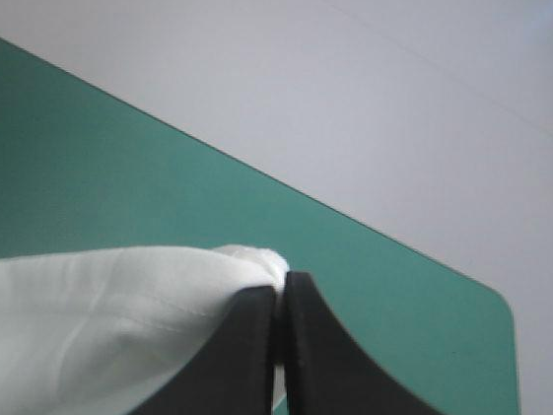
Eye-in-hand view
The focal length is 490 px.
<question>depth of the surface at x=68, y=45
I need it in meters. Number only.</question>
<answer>0.488</answer>
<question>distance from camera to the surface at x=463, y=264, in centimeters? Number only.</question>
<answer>61.8</answer>
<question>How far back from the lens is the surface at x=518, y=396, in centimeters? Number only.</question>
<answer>55.9</answer>
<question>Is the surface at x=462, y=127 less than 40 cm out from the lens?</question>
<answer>No</answer>
